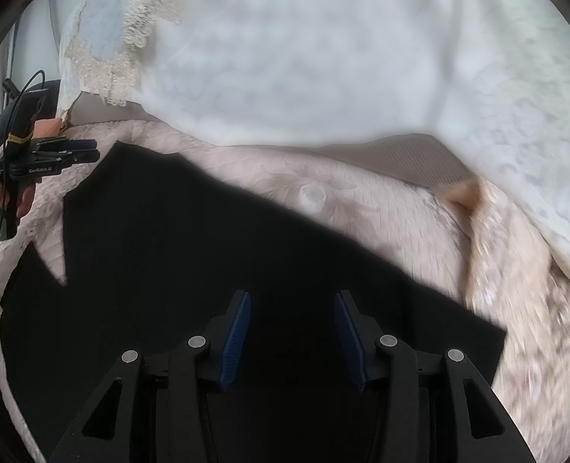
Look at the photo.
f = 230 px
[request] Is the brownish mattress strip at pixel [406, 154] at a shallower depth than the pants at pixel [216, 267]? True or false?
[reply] false
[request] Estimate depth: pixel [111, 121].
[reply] 41.8 centimetres
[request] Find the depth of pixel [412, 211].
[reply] 20.5 centimetres
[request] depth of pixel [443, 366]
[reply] 5.9 centimetres
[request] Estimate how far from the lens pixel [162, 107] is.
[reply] 31.2 centimetres
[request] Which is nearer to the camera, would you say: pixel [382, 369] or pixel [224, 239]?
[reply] pixel [382, 369]
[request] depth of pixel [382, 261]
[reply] 16.9 centimetres
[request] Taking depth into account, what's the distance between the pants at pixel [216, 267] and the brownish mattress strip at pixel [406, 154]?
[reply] 19.5 centimetres
